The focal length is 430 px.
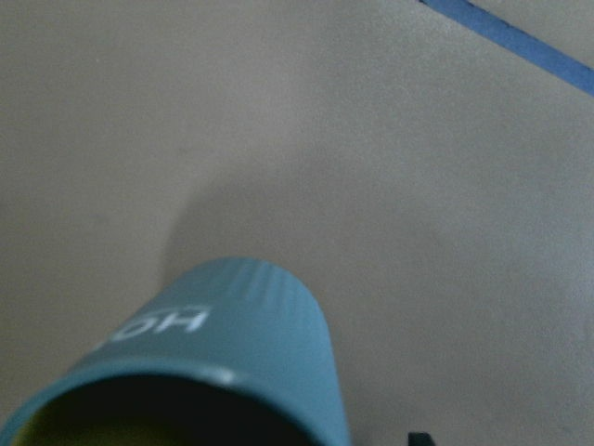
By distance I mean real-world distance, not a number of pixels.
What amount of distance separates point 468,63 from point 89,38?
163 millimetres

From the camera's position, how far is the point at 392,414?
0.621 feet

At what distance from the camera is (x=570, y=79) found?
18.4 cm

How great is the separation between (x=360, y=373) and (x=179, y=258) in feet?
0.308

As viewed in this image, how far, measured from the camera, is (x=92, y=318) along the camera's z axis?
0.619ft

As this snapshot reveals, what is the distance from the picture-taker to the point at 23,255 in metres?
0.188

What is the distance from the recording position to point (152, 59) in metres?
0.185

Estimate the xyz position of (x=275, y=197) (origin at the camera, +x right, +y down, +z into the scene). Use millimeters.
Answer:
(-10, -10, 186)

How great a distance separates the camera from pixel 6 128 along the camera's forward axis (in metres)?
0.186

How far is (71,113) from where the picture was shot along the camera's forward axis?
0.610 ft

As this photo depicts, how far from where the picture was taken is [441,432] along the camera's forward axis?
18.9 centimetres

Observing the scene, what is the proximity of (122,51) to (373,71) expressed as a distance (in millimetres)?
109

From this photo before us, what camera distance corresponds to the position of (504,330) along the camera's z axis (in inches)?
7.38

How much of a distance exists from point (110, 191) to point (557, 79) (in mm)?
199

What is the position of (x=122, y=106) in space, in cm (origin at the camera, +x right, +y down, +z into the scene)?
(-7.6, -5.0, 18.6)

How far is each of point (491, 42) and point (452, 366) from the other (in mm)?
141

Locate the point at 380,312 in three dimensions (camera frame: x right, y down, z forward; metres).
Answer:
(0.036, 0.040, 0.188)
